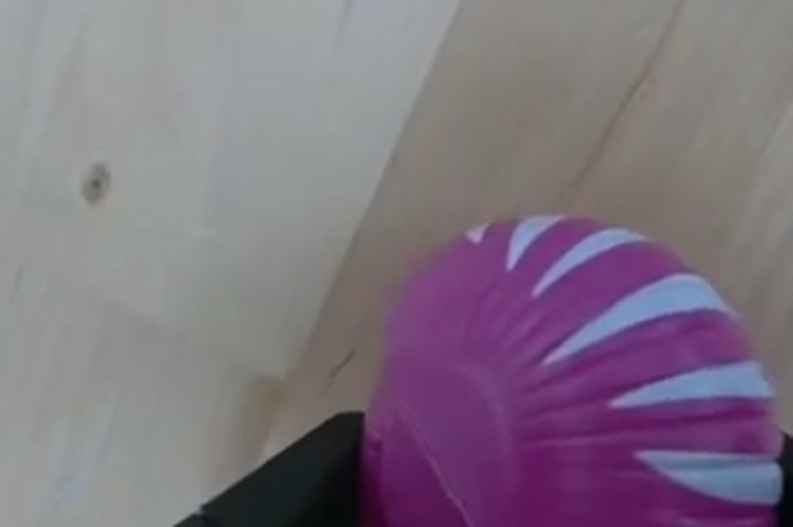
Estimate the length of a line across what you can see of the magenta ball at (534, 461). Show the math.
Real size ≈ 4.7 cm
Opposite edges: (366, 421), (777, 521)
Size in pixels = √((777 − 366)² + (521 − 421)²) = 423 px
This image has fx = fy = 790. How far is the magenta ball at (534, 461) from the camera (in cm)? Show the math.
Depth = focal length × real size / size in pixels = 790 × 4.7 / 423 = 8.8 cm
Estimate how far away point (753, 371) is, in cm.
8.5
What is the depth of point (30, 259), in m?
0.116
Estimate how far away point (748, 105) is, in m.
0.109
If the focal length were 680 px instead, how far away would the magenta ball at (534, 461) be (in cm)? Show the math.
Depth = focal length × real size / size in pixels = 680 × 4.7 / 423 = 7.6 cm
